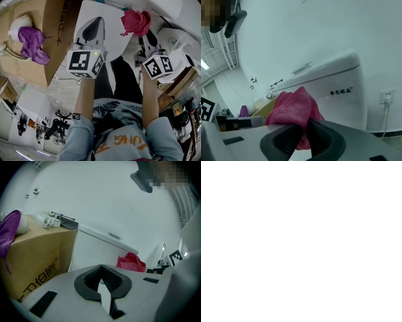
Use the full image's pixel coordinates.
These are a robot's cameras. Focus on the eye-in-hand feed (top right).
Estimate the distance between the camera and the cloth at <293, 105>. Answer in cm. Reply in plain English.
The cloth at <293, 105> is at a depth of 10.0 cm.
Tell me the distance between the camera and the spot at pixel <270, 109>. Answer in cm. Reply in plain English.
The distance between the camera and the spot at pixel <270, 109> comes out to 38.3 cm.
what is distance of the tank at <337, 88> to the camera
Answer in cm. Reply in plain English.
The distance from the camera to the tank at <337, 88> is 12.7 cm.
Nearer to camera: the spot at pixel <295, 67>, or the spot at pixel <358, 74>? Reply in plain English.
Comparing how far the spot at pixel <295, 67> and the spot at pixel <358, 74> are from the camera, the nearer is the spot at pixel <358, 74>.
